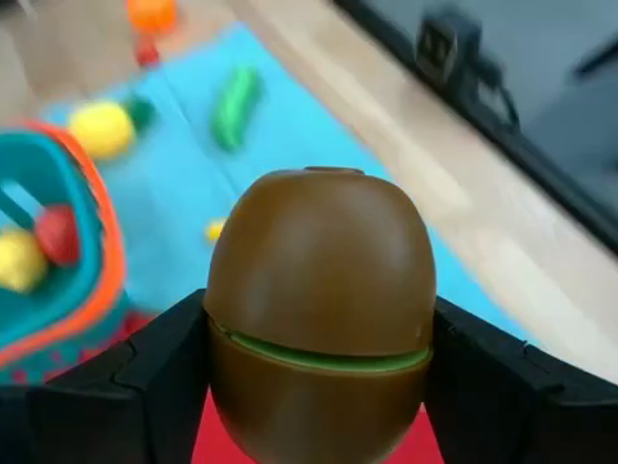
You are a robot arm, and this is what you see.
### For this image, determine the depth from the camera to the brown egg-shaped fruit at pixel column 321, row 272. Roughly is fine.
8 cm

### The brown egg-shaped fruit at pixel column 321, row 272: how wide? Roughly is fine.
5 cm

